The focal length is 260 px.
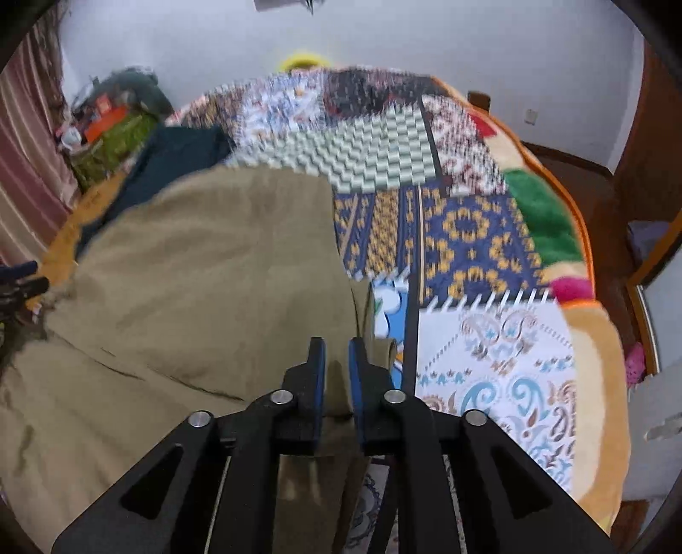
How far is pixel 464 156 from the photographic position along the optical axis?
0.258 metres

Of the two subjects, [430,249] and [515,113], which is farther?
[515,113]

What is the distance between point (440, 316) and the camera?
161 millimetres

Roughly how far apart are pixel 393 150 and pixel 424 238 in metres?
0.173

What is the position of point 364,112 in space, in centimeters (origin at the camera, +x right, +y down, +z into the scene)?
(5.4, -29.8, 39.1)

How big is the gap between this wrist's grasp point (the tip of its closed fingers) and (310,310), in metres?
0.041

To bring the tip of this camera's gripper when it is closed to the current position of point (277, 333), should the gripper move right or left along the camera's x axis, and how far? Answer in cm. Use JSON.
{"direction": "left", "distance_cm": 3.5}

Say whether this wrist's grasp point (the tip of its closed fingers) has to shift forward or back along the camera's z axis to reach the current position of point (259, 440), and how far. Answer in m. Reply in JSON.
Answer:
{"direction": "back", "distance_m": 0.071}

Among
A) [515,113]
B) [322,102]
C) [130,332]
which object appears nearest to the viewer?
[130,332]

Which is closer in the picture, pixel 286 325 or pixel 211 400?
pixel 211 400

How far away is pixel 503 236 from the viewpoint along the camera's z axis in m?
0.183

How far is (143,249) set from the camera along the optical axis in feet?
0.561

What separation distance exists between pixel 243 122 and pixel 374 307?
0.524 meters

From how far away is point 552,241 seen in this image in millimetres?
176

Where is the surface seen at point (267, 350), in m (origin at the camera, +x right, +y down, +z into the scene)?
(-0.038, 0.039, 0.146)

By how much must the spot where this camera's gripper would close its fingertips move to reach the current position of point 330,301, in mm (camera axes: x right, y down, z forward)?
(-3, -24, 37)

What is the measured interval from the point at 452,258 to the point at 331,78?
0.513 m

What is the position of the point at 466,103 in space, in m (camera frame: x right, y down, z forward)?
(0.242, -0.327, 0.353)

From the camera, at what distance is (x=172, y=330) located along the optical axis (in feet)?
0.467

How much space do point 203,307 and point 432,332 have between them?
0.147 meters

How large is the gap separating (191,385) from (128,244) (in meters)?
0.134

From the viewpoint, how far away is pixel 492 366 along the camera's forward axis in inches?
4.81

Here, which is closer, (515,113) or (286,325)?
(286,325)

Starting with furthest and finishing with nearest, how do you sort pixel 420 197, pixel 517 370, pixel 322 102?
pixel 322 102, pixel 420 197, pixel 517 370

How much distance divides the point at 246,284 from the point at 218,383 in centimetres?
7.0

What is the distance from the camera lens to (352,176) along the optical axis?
0.310m

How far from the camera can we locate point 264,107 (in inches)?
18.79
